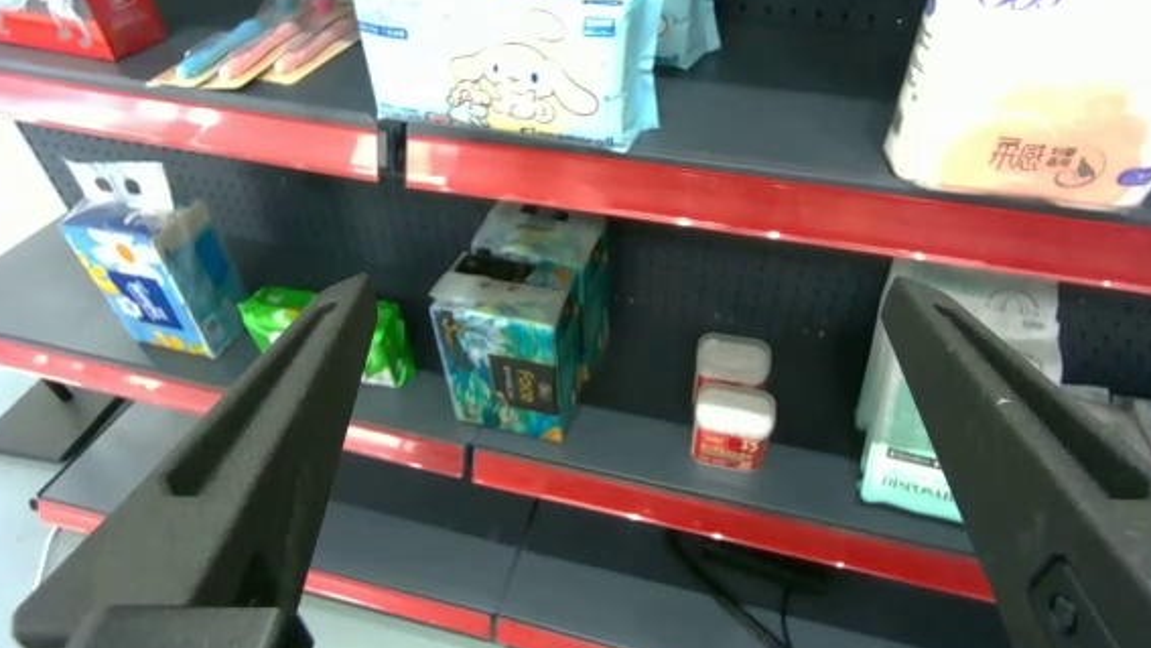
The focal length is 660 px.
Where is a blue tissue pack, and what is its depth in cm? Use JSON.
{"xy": [510, 47], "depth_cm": 43.6}
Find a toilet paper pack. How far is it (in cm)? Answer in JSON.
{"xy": [1074, 49], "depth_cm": 36.6}
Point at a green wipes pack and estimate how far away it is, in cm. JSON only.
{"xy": [271, 311], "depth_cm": 77.2}
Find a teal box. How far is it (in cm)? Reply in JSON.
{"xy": [506, 311], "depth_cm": 65.4}
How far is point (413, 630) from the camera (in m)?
1.077
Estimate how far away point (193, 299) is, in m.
0.792
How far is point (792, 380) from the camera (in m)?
0.832
